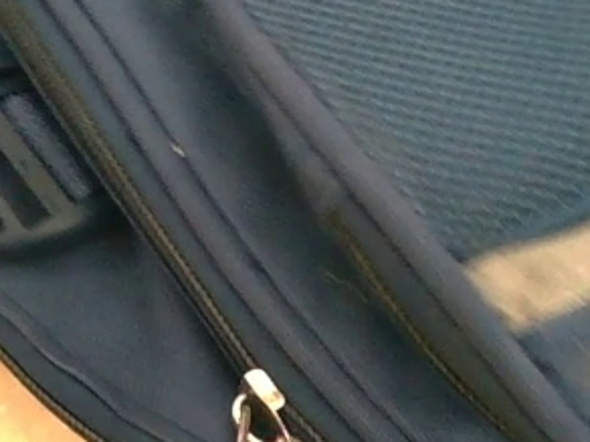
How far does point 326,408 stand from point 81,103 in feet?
0.215

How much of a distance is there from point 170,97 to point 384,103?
3.5 cm

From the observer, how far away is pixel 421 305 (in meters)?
0.113

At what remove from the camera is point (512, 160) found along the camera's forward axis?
0.124 metres

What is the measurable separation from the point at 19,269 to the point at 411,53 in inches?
3.15

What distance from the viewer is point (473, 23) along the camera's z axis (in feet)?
0.442

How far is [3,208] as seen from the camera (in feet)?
0.462

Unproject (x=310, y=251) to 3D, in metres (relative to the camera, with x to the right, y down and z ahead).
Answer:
(0.002, 0.005, 0.126)

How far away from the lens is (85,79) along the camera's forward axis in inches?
5.28

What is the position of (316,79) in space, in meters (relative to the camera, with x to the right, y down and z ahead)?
(0.003, -0.022, 0.126)

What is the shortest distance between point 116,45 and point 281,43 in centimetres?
2.9

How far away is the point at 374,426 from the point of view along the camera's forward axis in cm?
11.9

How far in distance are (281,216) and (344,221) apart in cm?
1.4

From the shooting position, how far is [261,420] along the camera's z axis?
129 millimetres

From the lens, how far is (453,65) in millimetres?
131

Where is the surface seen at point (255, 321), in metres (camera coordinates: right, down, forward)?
(-0.006, 0.016, 0.126)

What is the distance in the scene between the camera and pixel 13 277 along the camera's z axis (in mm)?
144
